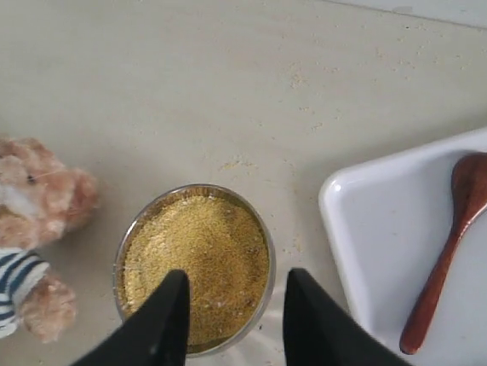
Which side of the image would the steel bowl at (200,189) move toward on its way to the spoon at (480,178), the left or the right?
Right

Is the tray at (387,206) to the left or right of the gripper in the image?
Right

